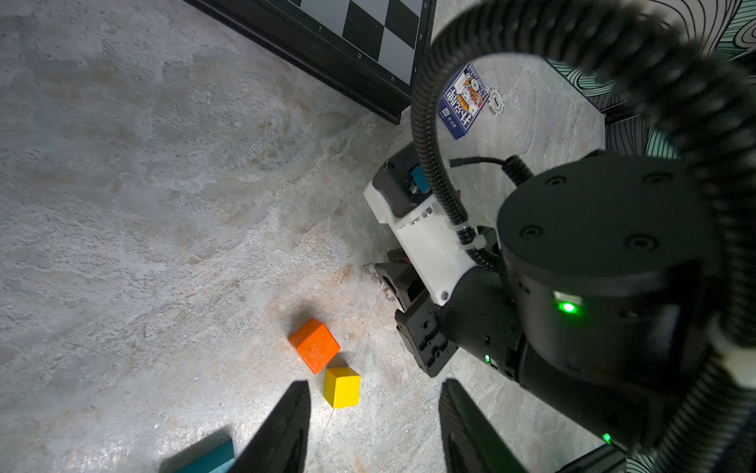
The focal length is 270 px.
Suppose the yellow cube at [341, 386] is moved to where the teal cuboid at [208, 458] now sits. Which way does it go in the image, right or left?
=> Left.
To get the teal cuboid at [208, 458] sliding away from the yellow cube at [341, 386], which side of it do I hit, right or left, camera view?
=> Right.
